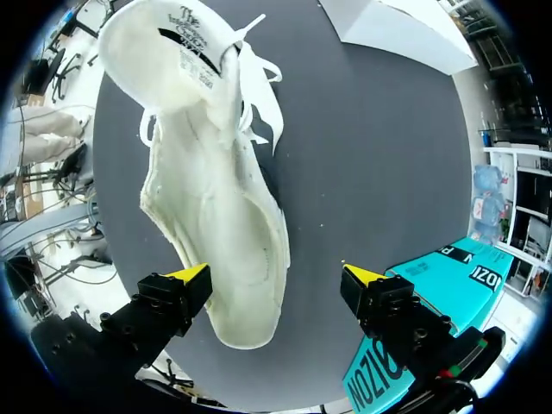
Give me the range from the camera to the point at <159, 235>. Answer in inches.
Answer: approximately 7.6 in
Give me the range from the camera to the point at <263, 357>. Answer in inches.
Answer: approximately 9.5 in
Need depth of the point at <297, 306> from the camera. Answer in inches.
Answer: approximately 8.8 in
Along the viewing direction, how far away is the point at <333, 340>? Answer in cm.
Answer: approximately 24.4 cm
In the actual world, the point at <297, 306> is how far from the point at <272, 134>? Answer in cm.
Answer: approximately 22.2 cm
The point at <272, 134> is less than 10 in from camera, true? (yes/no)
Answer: yes
